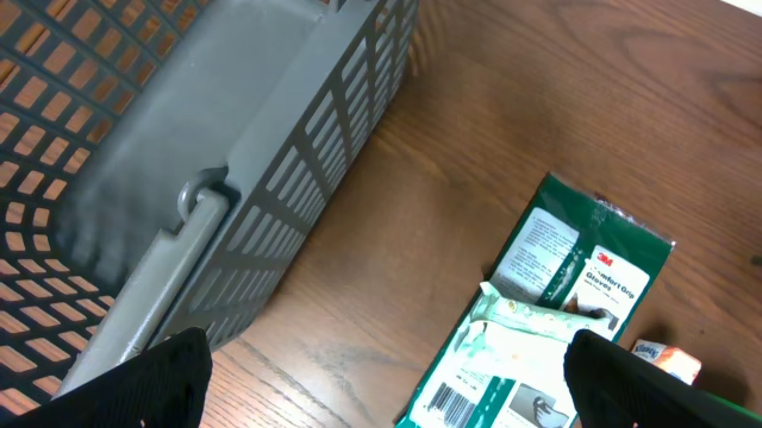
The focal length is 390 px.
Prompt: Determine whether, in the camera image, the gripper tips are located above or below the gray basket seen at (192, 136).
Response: In the camera image, the gripper tips are below the gray basket seen at (192, 136).

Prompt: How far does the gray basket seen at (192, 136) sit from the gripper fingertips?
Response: Something like 0.388 metres.

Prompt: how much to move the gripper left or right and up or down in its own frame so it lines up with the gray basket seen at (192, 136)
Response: Move 0.203 metres to the left and 0.032 metres down.

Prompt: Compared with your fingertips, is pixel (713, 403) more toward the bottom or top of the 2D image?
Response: Pixel (713, 403) is nearer the bottom of the 2D image than the fingertips.

